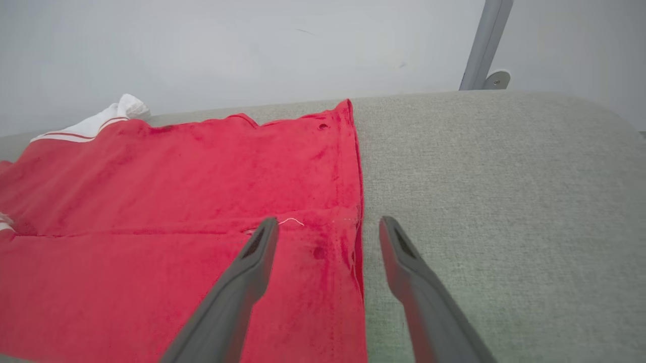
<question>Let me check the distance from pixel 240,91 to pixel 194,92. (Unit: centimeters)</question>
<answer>Approx. 9.0 cm.</answer>
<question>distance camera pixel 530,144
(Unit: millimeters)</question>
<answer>Approx. 213 mm.</answer>
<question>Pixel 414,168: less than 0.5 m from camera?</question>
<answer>Yes.</answer>
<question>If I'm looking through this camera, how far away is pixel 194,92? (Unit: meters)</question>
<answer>Approx. 0.465 m.</answer>
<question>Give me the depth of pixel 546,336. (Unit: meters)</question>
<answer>Approx. 0.127 m.</answer>
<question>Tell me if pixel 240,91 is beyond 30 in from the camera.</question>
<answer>No.</answer>
